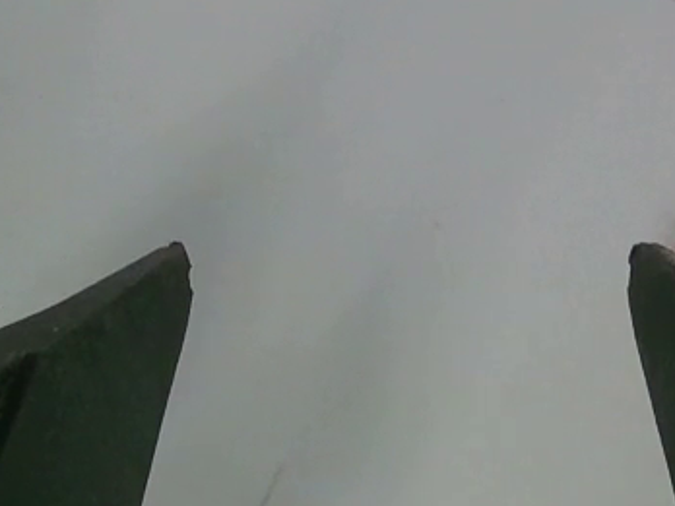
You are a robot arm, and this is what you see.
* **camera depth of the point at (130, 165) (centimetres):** 34.8
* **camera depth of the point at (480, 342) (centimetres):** 35.5
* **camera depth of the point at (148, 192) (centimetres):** 34.6
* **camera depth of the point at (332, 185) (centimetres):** 36.7
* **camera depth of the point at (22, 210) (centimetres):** 33.1
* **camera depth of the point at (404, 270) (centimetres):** 35.9
